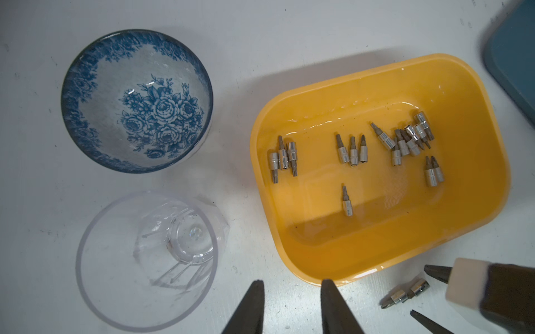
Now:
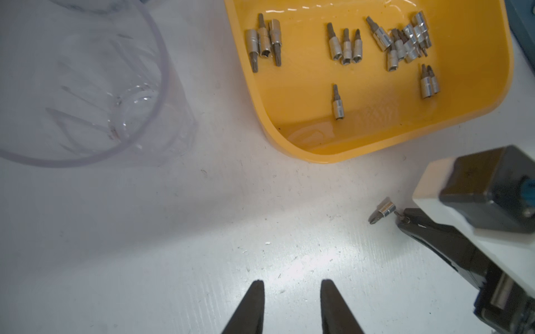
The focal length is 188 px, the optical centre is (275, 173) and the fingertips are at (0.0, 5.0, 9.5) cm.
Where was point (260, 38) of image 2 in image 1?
[280, 158]
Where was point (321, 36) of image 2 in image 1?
[331, 144]
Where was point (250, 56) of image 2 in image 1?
[272, 172]
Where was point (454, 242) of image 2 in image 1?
out of view
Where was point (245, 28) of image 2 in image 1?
[269, 148]
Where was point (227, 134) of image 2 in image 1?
[253, 235]
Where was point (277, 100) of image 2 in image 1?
[294, 205]
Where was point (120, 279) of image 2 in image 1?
out of view
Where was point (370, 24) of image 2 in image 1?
[374, 129]
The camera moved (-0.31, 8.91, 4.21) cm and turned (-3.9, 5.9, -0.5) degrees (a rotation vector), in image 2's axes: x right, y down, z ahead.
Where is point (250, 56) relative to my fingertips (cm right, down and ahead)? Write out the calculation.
In image 1: (272, 172)
Lens distortion: small
Corrected for the turn = (272, 172) rotated by (3.9, -5.9, 0.5) degrees = (253, 159)
Parallax in y = 159 - 56 = 103 px
Pixels from centre = 159 - 173 = -14 px
Depth = (focal length * move down - pixels from centre * move ahead) / parallax = (188 * 8.91 - (-14) * 4.21) / 103 = (1675.08 - (-58.94)) / 103 = 1734.02 / 103 = 16.8 cm
Right of the camera ~ -2.3 cm
Down from the camera ~ -9.8 cm
From the fingertips = (right, down, depth) - fingertips = (-2.3, -9.8, 16.8) - (0.0, 5.0, 9.5) = (-2.3, -14.8, 7.3) cm
Between the fingers? no
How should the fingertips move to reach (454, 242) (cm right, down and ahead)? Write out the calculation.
In image 1: out of view, so can't triangulate
Estimated depth ~ 15.2 cm
Right of the camera ~ 14.5 cm
Down from the camera ~ 5.3 cm
From the fingertips = (right, down, depth) - fingertips = (14.5, 5.3, 15.2) - (0.0, 5.0, 9.5) = (14.5, 0.3, 5.7) cm
Between the fingers? no
